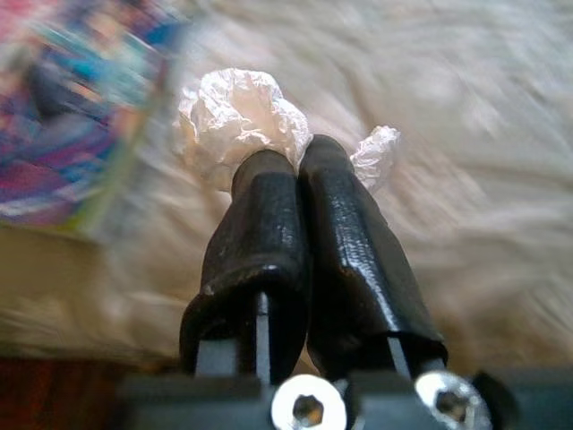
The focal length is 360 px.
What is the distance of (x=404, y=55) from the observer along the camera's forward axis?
0.799ft

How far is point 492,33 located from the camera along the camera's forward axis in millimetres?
246

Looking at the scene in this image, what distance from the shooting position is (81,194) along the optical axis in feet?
0.668

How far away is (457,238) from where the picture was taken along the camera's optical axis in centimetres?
20.2

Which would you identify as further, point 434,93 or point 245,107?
point 434,93

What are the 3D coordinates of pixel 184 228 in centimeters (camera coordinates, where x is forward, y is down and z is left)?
(21.4, 1.0, 5.8)

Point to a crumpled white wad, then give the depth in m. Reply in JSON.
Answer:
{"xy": [242, 120], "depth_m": 0.098}

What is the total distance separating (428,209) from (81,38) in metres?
0.251

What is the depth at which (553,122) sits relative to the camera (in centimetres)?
22.0

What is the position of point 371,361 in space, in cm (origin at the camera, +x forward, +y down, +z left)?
(7.5, 3.1, -1.8)

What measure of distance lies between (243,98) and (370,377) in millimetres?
77

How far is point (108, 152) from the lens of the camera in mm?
210

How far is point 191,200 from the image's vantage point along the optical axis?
0.702ft

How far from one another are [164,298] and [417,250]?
154 millimetres

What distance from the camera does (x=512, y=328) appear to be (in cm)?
20.1

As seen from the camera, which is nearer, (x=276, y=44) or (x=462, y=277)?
(x=462, y=277)

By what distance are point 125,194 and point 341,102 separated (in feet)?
0.475
